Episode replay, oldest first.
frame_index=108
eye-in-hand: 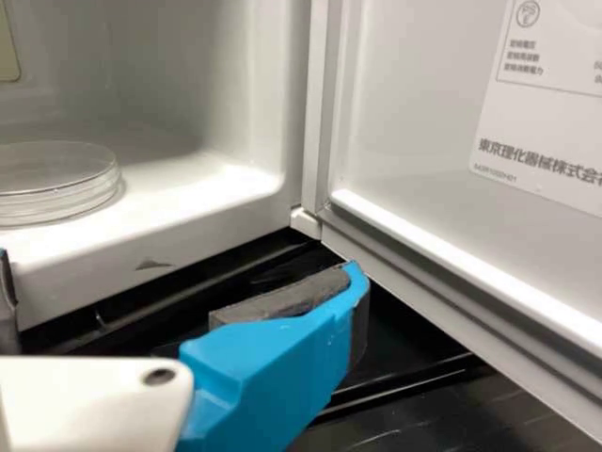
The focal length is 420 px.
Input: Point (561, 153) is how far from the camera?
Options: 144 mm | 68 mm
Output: 144 mm
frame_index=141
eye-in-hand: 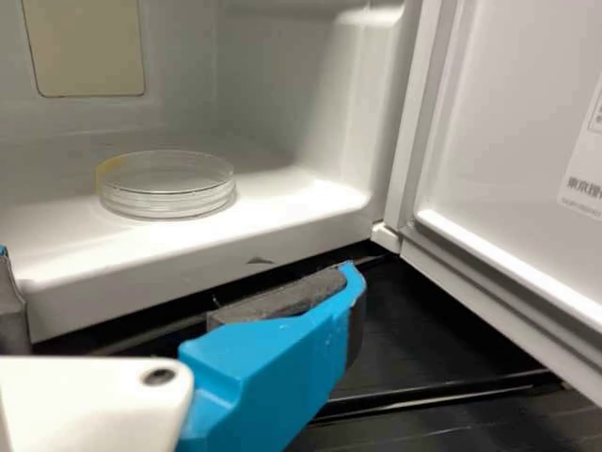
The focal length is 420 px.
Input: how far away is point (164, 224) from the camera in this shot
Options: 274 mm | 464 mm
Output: 274 mm
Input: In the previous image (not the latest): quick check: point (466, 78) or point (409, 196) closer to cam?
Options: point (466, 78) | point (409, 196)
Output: point (466, 78)
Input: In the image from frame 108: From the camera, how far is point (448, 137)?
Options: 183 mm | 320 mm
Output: 183 mm
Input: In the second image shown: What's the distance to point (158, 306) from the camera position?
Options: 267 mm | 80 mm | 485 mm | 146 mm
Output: 267 mm
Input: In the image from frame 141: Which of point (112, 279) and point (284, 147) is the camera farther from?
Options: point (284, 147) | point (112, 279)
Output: point (284, 147)
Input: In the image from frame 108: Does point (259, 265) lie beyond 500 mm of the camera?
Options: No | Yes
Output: No
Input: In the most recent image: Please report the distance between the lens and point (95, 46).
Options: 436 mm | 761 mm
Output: 436 mm
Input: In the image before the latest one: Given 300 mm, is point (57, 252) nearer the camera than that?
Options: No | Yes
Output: Yes
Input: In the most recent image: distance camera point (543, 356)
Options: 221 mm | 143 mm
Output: 221 mm
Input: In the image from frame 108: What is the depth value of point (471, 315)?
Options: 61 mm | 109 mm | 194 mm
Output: 194 mm
